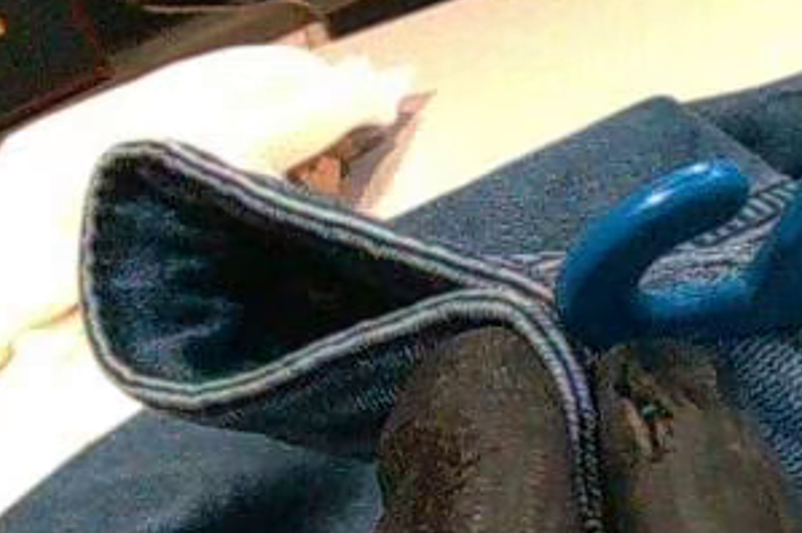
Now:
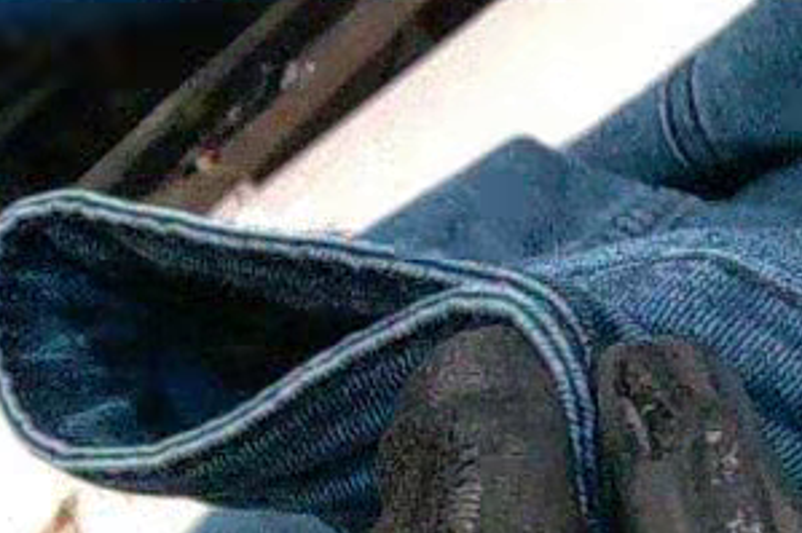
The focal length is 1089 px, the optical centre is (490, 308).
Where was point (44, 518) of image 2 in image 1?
hidden
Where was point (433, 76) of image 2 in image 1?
out of view
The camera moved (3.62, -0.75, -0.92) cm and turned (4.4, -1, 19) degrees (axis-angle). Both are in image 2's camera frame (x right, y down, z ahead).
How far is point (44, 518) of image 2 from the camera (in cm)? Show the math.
Match in image 1: hidden, so can't triangulate
Depth by eye ≈ 37.4 cm
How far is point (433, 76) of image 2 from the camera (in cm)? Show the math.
Match in image 1: out of view, so can't triangulate
Depth by eye ≈ 70.6 cm
